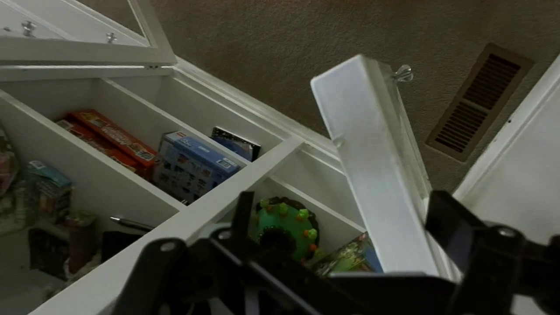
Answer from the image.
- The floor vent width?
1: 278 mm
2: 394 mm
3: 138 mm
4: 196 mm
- 3
